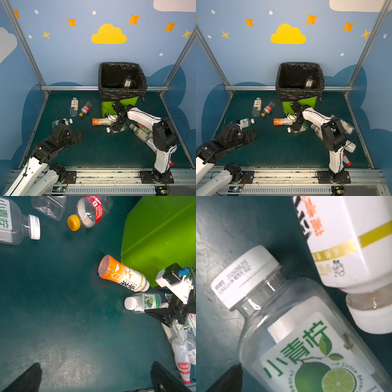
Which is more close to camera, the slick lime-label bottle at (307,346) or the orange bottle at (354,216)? the orange bottle
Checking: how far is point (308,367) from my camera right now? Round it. about 12 cm
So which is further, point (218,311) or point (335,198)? point (218,311)
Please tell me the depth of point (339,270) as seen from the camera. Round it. about 8 cm
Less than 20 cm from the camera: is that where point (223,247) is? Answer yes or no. yes
